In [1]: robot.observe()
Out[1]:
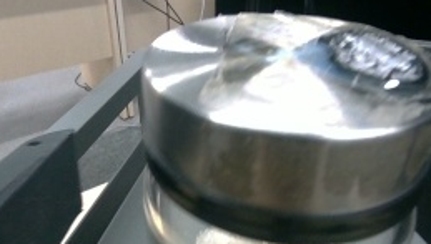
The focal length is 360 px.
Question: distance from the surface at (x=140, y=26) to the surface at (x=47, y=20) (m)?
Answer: About 0.35 m

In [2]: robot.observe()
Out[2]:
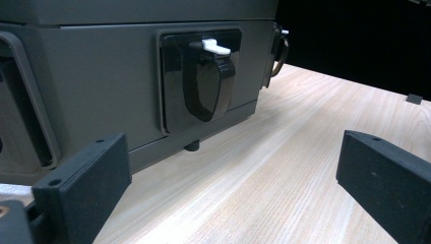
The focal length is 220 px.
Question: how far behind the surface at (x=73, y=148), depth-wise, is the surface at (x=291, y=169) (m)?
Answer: About 0.08 m

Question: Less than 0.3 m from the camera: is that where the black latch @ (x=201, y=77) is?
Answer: Yes

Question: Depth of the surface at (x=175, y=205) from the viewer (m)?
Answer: About 0.16 m

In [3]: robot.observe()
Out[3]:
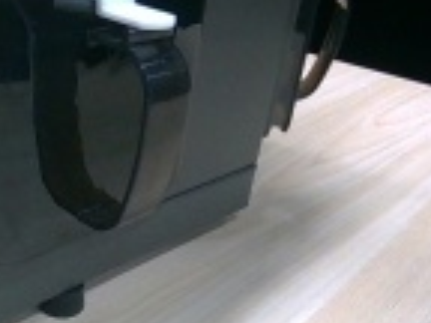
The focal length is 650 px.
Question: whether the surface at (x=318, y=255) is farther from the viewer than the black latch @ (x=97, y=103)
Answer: Yes

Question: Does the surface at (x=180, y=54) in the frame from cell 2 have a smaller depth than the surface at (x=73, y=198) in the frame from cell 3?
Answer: Yes

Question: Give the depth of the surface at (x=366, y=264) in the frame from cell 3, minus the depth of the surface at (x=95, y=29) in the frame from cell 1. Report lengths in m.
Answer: -1.07 m

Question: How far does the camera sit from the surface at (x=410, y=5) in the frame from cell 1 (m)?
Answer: About 0.90 m

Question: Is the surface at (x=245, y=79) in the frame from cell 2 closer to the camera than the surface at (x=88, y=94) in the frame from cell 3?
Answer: No

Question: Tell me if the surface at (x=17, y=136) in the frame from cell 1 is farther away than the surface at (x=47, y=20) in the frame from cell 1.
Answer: Yes

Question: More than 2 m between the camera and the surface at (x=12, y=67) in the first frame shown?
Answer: No

